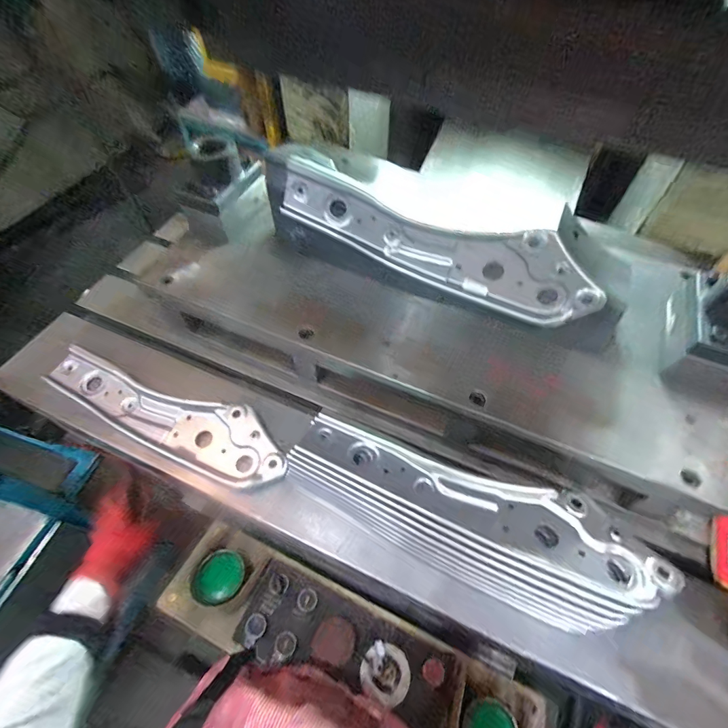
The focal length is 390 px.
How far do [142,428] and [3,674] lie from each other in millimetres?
324

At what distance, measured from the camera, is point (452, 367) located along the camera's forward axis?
59.8 cm

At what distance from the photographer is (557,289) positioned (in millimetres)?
489

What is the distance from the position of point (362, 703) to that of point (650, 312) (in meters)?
0.643

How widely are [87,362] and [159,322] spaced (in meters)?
0.152

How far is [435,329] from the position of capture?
1.916 ft

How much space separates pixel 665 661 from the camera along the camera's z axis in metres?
0.469

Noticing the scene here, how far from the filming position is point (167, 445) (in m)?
0.579

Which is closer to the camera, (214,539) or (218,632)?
(218,632)

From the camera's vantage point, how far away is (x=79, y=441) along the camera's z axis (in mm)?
862

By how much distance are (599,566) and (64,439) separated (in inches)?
38.59

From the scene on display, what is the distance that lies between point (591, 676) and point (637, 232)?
2.685ft

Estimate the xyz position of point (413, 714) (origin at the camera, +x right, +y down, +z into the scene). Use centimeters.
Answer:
(6.7, 46.7, 51.5)

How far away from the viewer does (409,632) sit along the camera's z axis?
57.3 centimetres

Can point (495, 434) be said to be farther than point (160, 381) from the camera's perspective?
No

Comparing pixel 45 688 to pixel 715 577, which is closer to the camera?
pixel 45 688

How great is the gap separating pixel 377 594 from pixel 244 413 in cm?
37.0

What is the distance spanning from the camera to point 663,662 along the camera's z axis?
18.50 inches

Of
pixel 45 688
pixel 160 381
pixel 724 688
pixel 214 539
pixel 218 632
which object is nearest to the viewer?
pixel 45 688

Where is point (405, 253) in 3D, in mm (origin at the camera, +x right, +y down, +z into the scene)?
(57, -154, 538)

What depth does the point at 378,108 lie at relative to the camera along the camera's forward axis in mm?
1053

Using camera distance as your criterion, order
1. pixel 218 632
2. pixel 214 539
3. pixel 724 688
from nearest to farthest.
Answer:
pixel 724 688 < pixel 218 632 < pixel 214 539

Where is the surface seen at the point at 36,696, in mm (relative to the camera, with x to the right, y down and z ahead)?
(-287, 291, 338)
